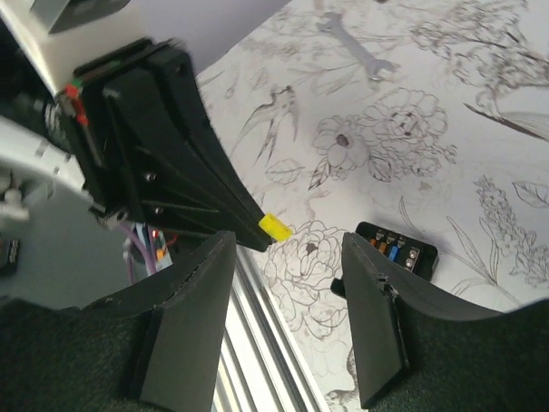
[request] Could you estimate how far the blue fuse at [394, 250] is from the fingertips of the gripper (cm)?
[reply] 25.1
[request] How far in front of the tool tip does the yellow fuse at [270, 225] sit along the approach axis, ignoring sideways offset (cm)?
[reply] 4.2
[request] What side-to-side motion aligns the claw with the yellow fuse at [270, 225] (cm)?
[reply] left: 0.8
